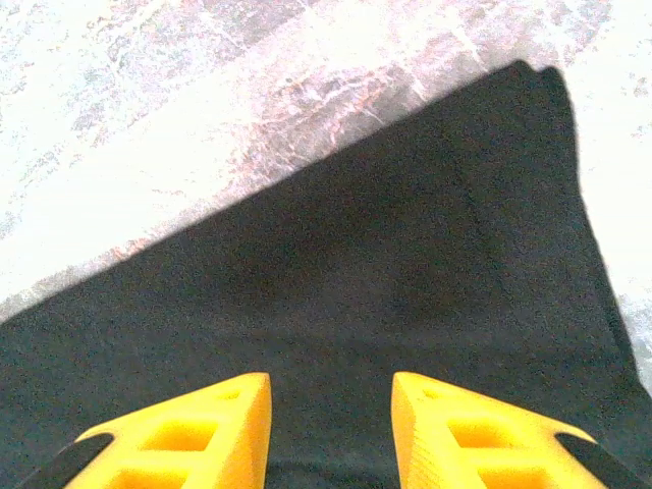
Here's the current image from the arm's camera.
Q1. For the fingertips to meet the black cloth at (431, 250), what sideways, vertical and forward/back shift is required? In cm, please. Just the number. Positive means right and down and forward.
A1. 2.8, -2.2, 3.0

